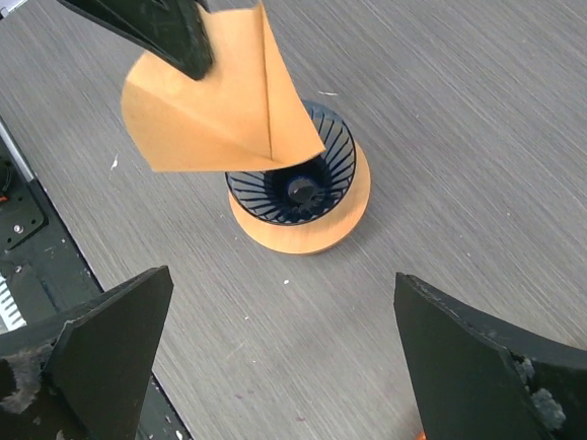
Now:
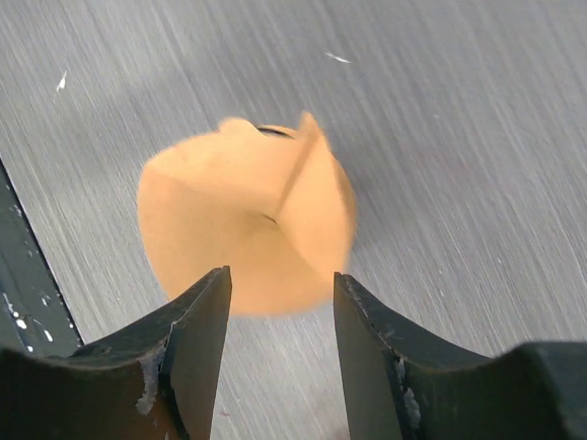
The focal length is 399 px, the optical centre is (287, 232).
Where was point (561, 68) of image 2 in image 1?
[502, 58]
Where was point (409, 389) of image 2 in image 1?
on the gripper
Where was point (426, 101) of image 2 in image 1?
[405, 107]
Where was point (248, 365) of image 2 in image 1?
[313, 363]
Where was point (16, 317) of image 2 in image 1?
hidden
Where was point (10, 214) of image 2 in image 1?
[81, 277]
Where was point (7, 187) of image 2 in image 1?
[77, 255]
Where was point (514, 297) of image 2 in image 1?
[533, 242]
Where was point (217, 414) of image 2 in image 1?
[292, 420]
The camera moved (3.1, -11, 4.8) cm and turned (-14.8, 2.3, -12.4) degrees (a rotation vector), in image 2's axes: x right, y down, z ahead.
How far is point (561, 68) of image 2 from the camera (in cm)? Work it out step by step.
Same point in image 1: (502, 58)
Lens distortion: small
With the camera's turn undone = (502, 58) rotated by (14.8, -2.3, 12.4) degrees = (559, -17)
Disparity in y = -17 - 68 = -85 px
Pixels from centre = -17 - 232 = -249 px
Depth = (focal length · move down - pixels from centre · move ahead) / disparity = (399 · (-11) - (-249) · 4.8) / (-85) = (-4389 - (-1195.2)) / (-85) = -3193.8 / (-85) = 37.6 cm
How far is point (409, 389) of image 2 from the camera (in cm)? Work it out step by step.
Same point in image 1: it moves with the camera, so can't triangulate
Estimated depth ≈ 6.0 cm
